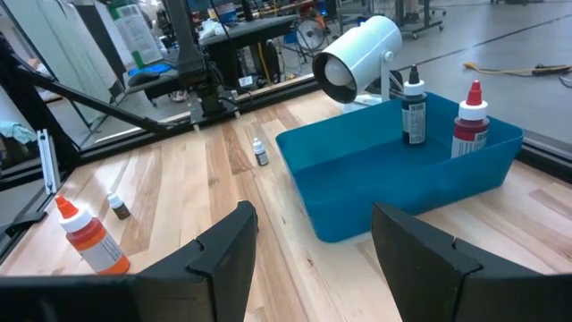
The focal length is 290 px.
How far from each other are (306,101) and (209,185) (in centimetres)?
36.5

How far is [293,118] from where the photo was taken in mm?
661

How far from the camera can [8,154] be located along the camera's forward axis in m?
3.16

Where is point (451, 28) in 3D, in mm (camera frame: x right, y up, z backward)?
(2507, 2047, -4363)

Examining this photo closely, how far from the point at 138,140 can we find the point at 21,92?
24.0 cm

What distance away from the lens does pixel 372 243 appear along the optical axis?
314mm

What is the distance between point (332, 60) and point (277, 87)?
1.082ft

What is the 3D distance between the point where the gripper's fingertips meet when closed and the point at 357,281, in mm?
204

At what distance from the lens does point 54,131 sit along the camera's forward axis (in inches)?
25.85

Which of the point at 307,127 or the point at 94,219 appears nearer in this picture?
the point at 94,219

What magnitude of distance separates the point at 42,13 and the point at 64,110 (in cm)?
122.2

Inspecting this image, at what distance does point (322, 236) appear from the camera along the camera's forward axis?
322 mm

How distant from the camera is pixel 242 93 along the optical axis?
864mm

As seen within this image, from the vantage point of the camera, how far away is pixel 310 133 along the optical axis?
0.45 m

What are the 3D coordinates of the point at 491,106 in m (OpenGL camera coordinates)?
(1.624, 0.444, -2.282)

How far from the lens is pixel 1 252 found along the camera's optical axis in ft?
1.49

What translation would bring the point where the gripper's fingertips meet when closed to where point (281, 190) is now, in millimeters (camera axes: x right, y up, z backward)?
(-18, -22, -325)

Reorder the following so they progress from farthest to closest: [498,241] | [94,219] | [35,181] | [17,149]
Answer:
[17,149], [35,181], [94,219], [498,241]

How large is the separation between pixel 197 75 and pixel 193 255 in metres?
0.68

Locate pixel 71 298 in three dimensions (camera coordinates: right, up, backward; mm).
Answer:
(-27, -17, -35)

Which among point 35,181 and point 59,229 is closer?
point 59,229

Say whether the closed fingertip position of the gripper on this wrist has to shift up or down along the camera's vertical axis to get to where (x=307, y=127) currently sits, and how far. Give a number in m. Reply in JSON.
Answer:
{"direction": "up", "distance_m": 0.072}

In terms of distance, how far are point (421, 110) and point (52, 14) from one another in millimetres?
4925

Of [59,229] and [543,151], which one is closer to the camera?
[543,151]

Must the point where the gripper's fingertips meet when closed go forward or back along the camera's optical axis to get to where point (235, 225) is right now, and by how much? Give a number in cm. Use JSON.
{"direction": "back", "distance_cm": 2.5}

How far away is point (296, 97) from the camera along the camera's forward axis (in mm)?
780

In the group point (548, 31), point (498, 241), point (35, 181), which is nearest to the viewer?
point (498, 241)
